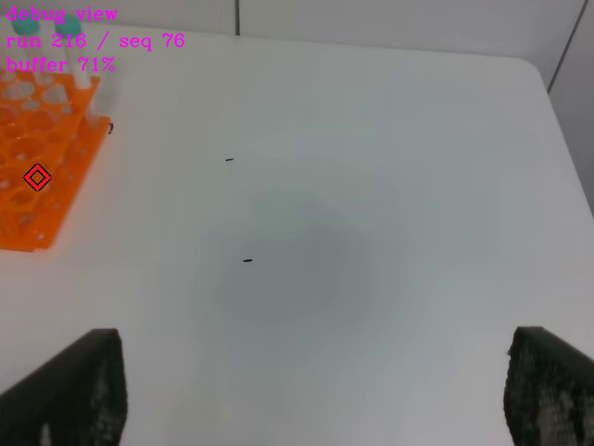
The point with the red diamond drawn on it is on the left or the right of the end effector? Left
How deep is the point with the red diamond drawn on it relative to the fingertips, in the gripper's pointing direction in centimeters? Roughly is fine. Around 33 centimetres
